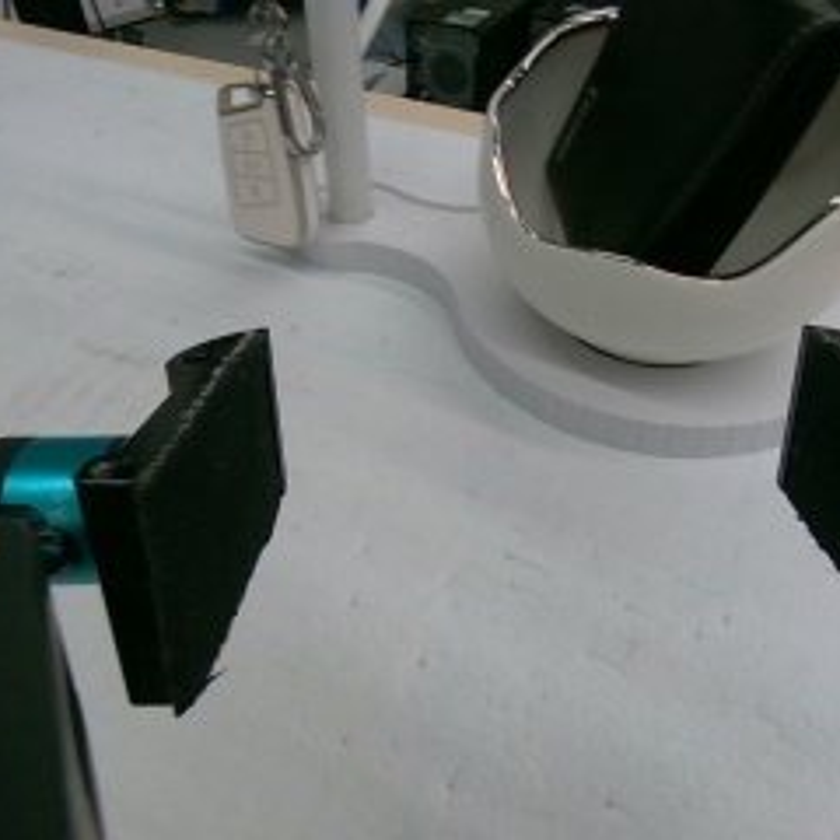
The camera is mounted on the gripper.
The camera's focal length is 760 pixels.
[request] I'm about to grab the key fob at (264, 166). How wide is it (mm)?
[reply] approx. 34 mm
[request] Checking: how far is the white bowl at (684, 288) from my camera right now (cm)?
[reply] approx. 22.1 cm
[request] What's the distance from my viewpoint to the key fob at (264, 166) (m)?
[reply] approx. 0.303 m
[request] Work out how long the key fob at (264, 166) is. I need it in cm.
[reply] approx. 6.2 cm
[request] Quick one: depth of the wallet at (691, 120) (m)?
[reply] approx. 0.218 m
